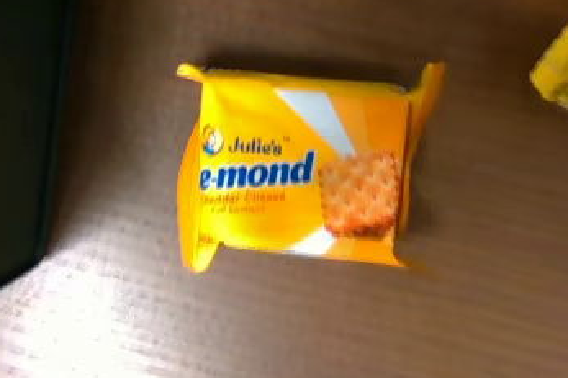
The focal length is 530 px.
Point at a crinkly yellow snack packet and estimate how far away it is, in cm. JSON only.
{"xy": [303, 141], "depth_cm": 14.5}
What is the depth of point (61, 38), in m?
0.16
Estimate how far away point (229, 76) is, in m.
0.15
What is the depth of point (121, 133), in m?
0.17
